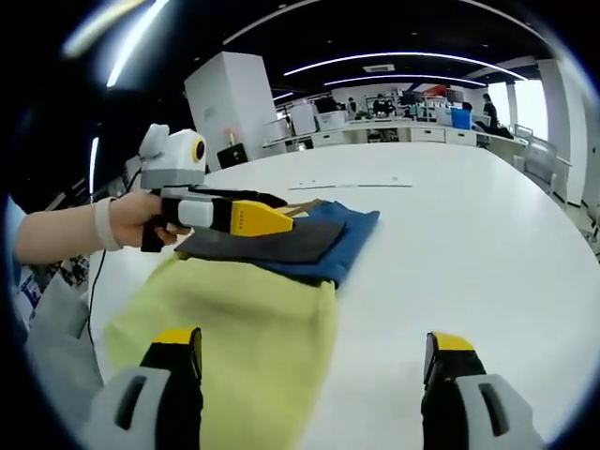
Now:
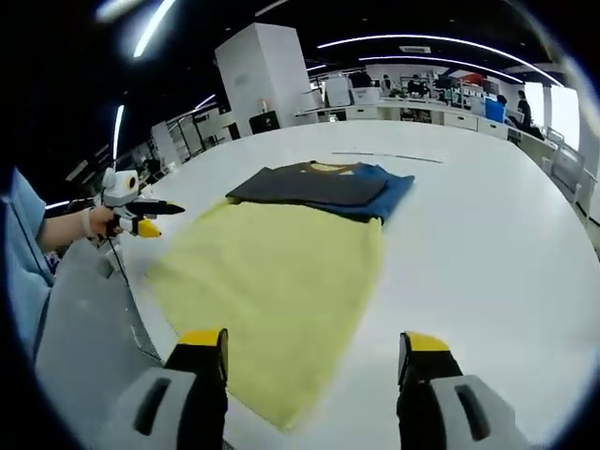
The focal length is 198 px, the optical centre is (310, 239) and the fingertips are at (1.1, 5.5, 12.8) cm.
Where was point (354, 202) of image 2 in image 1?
[304, 258]
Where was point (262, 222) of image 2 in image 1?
[209, 284]
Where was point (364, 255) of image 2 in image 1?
[313, 330]
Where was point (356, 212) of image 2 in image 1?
[305, 273]
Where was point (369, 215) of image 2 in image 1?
[320, 277]
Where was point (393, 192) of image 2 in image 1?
[353, 237]
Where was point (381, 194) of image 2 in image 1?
[337, 243]
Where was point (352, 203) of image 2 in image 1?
[302, 261]
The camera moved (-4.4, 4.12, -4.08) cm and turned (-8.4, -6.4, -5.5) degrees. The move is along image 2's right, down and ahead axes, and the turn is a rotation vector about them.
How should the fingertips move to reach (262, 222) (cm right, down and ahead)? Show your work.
Same point in image 1: (209, 284)
Lens distortion: too large to triangulate
Estimated depth ≈ 29.8 cm
Right of the camera ≈ -7.3 cm
Down from the camera ≈ -2.7 cm
Offset = (right, down, depth) - fingertips = (-7.3, -2.7, 29.8) - (1.1, 5.5, 12.8) = (-8.4, -8.2, 17.0) cm
Between the fingers? no
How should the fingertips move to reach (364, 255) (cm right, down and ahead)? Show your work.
Same point in image 1: (313, 330)
Lens distortion: too large to triangulate
Estimated depth ≈ 20.4 cm
Right of the camera = (x - centre x) × depth / focal length = (364 - 310) × 20.4 / 198 = 5.6 cm
Down from the camera = (y - centre y) × depth / focal length = (255 - 239) × 20.4 / 198 = 1.6 cm
Offset = (right, down, depth) - fingertips = (5.6, 1.6, 20.4) - (1.1, 5.5, 12.8) = (4.5, -3.9, 7.6) cm
Between the fingers? no
